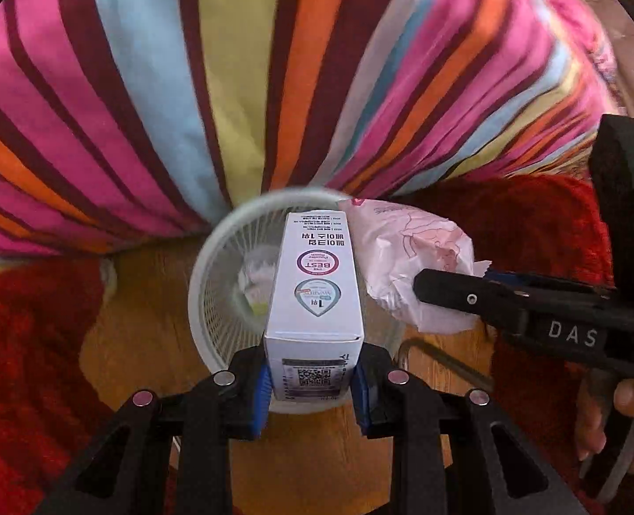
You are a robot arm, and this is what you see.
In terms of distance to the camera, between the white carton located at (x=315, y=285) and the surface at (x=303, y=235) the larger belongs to the surface at (x=303, y=235).
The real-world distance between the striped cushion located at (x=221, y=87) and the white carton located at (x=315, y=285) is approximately 10.3 centimeters.
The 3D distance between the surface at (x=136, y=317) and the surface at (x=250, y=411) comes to 48.4 centimeters.
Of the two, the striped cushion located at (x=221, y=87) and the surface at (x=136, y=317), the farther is the surface at (x=136, y=317).
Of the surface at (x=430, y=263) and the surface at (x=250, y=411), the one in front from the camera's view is the surface at (x=250, y=411).
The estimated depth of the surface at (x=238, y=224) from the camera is 26.8 centimeters.
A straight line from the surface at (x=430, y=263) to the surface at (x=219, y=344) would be 24.3 centimeters long.
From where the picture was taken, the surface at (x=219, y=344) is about 28.1 centimeters away.
